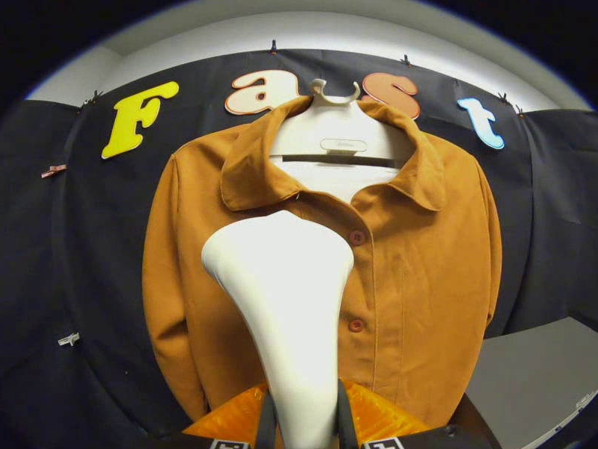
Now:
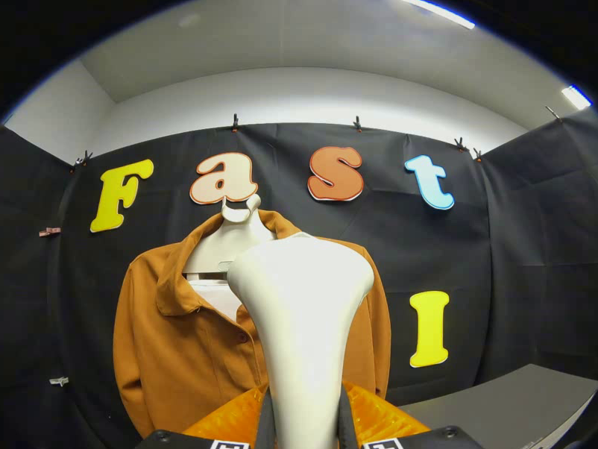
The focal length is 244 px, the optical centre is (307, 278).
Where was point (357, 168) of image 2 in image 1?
[412, 95]
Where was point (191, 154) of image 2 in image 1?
[223, 73]
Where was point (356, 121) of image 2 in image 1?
[404, 59]
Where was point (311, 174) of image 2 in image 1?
[364, 93]
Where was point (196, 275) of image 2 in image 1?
[281, 158]
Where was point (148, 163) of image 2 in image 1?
[172, 85]
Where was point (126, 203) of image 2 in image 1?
[145, 123]
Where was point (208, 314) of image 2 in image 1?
[312, 205]
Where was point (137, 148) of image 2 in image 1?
[157, 76]
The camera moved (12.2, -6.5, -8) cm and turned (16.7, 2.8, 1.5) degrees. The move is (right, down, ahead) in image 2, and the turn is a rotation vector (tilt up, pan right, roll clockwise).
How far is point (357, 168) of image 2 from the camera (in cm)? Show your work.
Match in image 1: (412, 95)
Lens distortion: too large to triangulate
Depth ≈ 83.3 cm
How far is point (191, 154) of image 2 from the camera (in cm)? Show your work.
Match in image 1: (223, 73)
Lens distortion: too large to triangulate
Depth ≈ 74.0 cm
